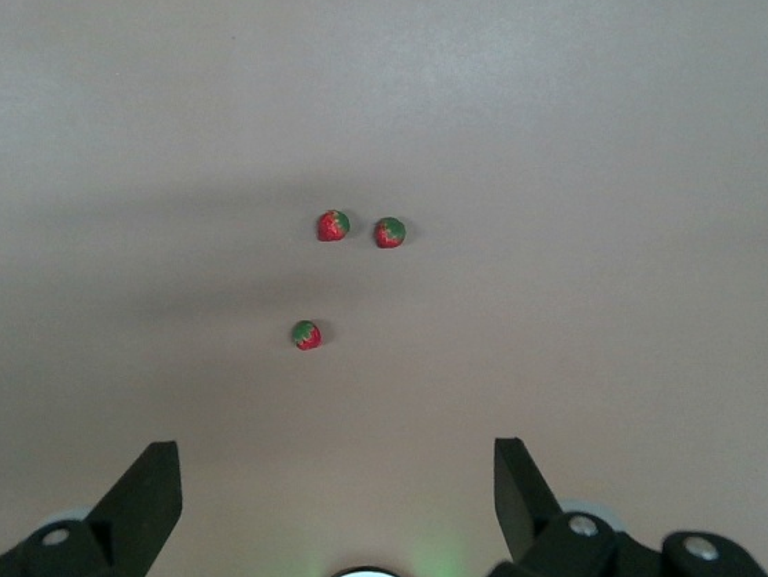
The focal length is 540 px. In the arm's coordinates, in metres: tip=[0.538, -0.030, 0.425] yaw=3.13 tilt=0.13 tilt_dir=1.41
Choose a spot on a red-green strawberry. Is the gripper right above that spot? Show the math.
Red-green strawberry: pixel (389, 228)
Spot straight below the gripper: (366, 211)
Error right in the image ≈ 0.025 m
Error up in the image ≈ -0.016 m
Image right, in the arm's axes = (cos(yaw), sin(yaw)) = (cos(3.13), sin(3.13)) = (-1.000, 0.012)
Image up, in the arm's axes = (-sin(yaw), cos(yaw)) = (-0.012, -1.000)
Move = error right × image right + error up × image up = 0.025 × (-1.000, 0.012) + (-0.016) × (-0.012, -1.000) = (-0.025, 0.016) m
Goal = tip + move = (0.538, -0.030) + (-0.025, 0.016) = (0.513, -0.014) m
Length of the move = √((-0.025)² + 0.016²) = 0.030 m
Lined up (within 0.02 m)? 0.030 ≥ 0.02, so no
